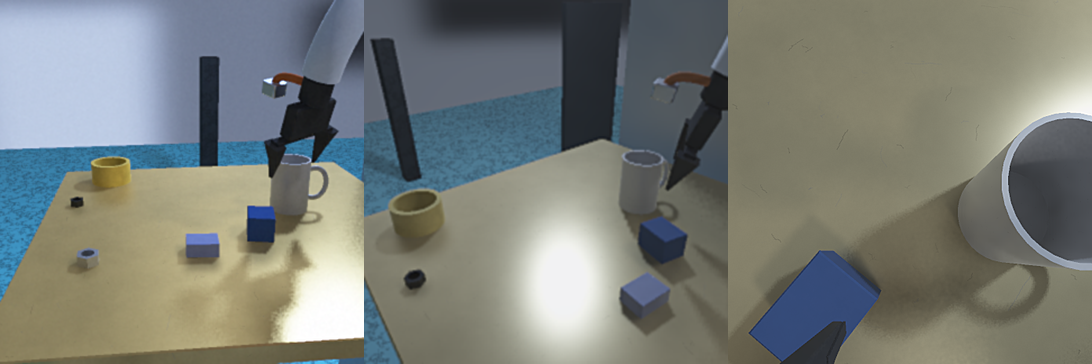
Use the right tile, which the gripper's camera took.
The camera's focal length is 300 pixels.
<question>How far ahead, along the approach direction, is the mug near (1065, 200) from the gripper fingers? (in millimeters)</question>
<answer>97 mm</answer>
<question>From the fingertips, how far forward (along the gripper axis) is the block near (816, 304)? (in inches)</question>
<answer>2.0 in</answer>
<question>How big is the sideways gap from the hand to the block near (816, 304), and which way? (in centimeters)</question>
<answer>left 8.0 cm</answer>
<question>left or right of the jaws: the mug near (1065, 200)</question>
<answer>right</answer>
